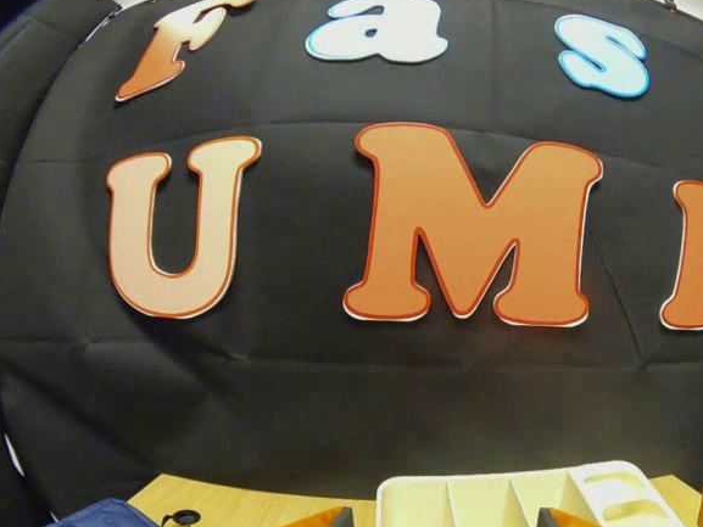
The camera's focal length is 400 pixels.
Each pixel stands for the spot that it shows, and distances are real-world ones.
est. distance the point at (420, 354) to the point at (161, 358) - 45.7 cm.
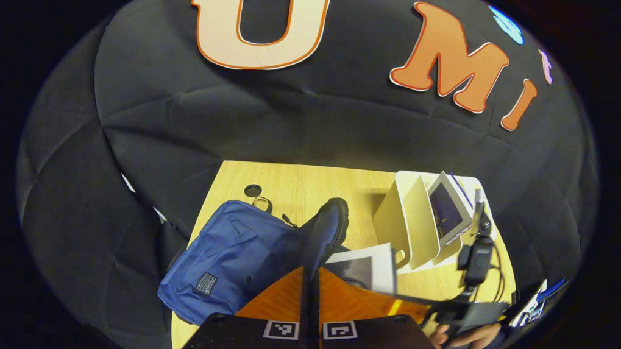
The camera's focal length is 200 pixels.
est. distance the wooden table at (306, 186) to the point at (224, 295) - 45.1 cm.
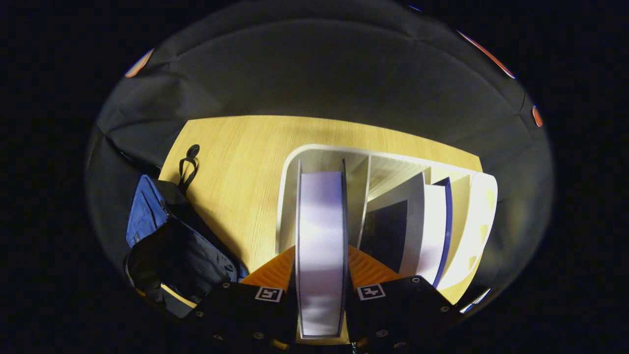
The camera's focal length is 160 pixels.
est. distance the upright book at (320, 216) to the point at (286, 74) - 27.2 cm.
